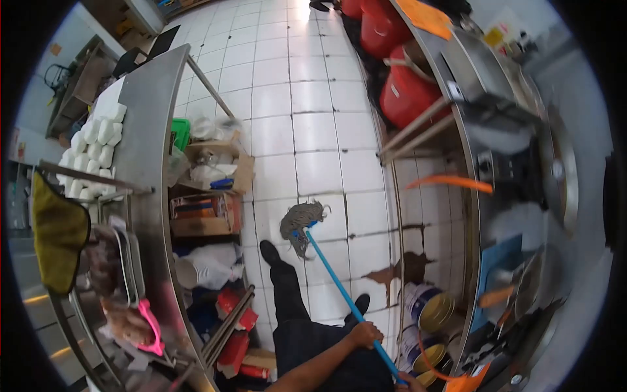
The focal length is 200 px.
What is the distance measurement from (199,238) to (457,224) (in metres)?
1.83

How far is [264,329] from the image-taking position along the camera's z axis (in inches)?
47.16

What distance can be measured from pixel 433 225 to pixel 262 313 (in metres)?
1.45

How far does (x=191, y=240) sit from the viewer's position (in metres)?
0.93

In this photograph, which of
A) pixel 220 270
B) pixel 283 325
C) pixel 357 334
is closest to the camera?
pixel 357 334

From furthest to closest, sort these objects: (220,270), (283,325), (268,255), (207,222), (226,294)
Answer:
(268,255) → (226,294) → (207,222) → (220,270) → (283,325)

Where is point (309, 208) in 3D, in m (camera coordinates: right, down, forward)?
(-0.019, 0.051, 1.285)

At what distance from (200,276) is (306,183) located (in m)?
0.89

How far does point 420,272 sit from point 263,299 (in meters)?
1.20

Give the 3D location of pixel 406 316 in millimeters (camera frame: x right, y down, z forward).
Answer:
(766, 950, 1315)

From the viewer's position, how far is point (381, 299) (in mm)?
1290

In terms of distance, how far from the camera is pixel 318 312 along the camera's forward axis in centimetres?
126.0

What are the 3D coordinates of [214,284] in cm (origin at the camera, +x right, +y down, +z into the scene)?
(-42.8, 36.7, 74.6)

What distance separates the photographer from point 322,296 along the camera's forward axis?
1291 millimetres

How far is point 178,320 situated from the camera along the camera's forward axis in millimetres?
423

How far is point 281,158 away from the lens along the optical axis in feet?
4.39

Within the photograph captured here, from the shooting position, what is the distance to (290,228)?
4.200ft

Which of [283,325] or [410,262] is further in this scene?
[410,262]

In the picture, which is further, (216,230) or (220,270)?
(216,230)

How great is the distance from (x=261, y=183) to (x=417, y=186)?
1.14m

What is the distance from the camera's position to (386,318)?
51.23 inches

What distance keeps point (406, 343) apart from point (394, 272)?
2.021 feet

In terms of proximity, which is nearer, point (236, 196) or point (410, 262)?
point (236, 196)
